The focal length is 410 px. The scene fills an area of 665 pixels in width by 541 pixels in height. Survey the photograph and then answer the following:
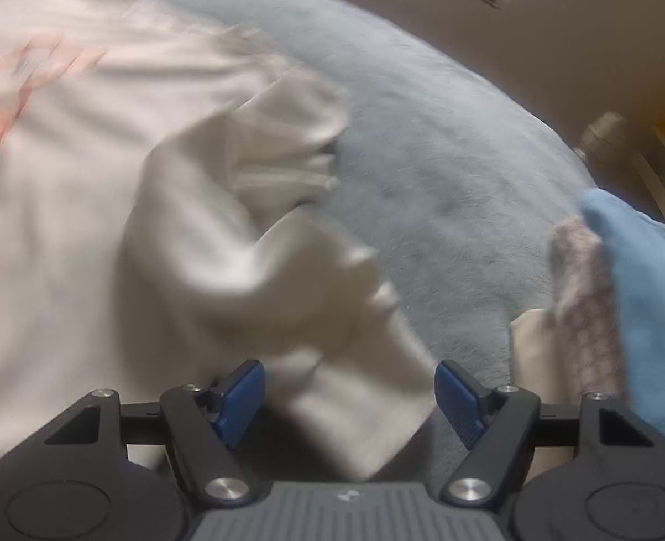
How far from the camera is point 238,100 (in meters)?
0.294

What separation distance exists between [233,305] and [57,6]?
437 millimetres

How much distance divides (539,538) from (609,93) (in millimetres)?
1567

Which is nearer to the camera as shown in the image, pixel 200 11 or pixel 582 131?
pixel 200 11

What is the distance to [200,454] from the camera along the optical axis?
6.6 cm

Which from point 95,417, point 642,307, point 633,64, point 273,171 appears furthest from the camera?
point 633,64

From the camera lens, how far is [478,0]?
1.122 meters

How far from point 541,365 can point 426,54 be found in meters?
0.598

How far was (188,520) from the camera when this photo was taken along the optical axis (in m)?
0.049

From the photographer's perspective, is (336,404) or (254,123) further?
(254,123)

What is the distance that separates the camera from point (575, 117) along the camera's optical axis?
121.4 cm

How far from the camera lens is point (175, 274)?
153 millimetres

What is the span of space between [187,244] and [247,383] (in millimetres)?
75

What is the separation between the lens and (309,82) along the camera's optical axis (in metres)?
0.285

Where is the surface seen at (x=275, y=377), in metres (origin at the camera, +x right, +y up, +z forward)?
(-0.021, -0.039, 0.146)

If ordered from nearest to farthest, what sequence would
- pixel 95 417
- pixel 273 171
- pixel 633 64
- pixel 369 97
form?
pixel 95 417
pixel 273 171
pixel 369 97
pixel 633 64

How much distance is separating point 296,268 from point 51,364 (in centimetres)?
11.3

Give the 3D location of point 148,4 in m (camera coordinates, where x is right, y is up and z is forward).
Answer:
(-0.217, 0.309, 0.372)

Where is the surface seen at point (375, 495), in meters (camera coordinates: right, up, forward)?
(0.006, -0.034, 0.056)

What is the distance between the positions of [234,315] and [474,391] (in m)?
0.092

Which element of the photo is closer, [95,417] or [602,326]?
[95,417]

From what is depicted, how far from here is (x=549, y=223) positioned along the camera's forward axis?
16.20 inches

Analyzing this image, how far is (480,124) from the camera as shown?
0.507 m
